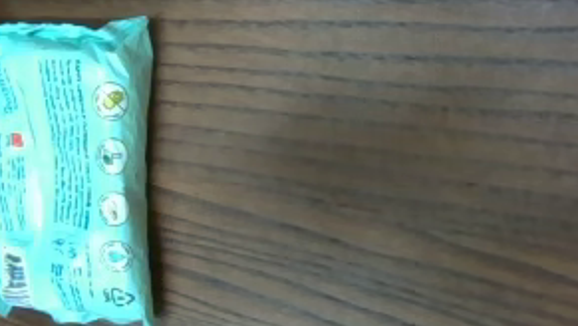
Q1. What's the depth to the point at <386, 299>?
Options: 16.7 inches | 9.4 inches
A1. 9.4 inches

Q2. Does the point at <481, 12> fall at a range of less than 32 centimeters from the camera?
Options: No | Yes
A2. Yes

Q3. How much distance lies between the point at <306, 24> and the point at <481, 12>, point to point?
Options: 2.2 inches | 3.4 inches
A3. 2.2 inches

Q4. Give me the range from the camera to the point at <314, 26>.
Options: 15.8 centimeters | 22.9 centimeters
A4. 22.9 centimeters

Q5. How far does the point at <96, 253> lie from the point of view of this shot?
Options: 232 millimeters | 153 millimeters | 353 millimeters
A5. 232 millimeters

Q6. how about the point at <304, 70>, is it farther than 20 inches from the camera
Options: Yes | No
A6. No

